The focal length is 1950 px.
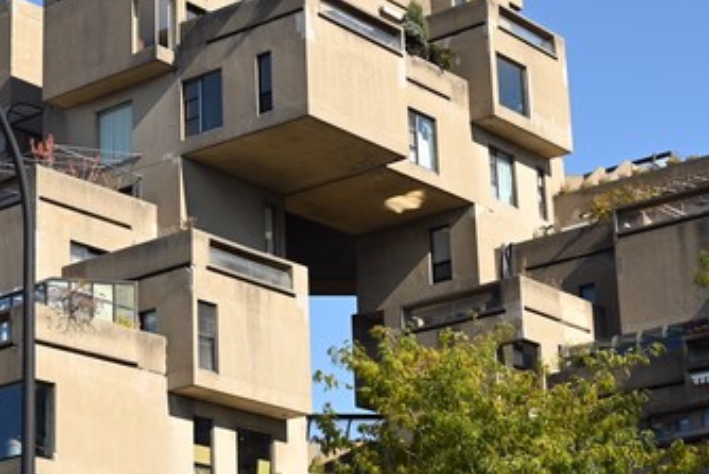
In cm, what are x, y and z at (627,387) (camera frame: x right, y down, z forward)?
(764, 423, 5485)

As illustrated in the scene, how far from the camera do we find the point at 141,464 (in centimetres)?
4872

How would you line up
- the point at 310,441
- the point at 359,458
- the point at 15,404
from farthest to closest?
the point at 310,441, the point at 15,404, the point at 359,458

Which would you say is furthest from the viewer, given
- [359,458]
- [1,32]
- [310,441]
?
[1,32]

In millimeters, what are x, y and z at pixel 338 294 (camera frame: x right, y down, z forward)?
(-612, 2185, 74199)

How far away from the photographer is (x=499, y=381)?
35.5 metres

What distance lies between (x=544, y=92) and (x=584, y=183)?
12.9ft

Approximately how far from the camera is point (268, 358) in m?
53.3

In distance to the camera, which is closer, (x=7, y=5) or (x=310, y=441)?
(x=310, y=441)

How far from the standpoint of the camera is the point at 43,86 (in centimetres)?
6427

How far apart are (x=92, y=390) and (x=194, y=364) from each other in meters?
3.55

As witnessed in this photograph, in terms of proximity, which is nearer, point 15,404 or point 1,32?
point 15,404

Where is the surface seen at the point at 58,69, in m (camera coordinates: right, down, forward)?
(-9.67, -5.48, 63.27)

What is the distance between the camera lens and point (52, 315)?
47.7 m

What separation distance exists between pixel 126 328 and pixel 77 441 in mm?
3846

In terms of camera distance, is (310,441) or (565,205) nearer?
(310,441)

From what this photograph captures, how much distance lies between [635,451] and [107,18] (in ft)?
108

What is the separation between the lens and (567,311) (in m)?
61.9

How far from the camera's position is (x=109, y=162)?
61.6m

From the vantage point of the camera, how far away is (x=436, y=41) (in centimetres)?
6997

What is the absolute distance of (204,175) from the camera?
60.6m

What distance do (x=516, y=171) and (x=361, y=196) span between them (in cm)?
790

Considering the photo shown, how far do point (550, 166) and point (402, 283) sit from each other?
8.80 m
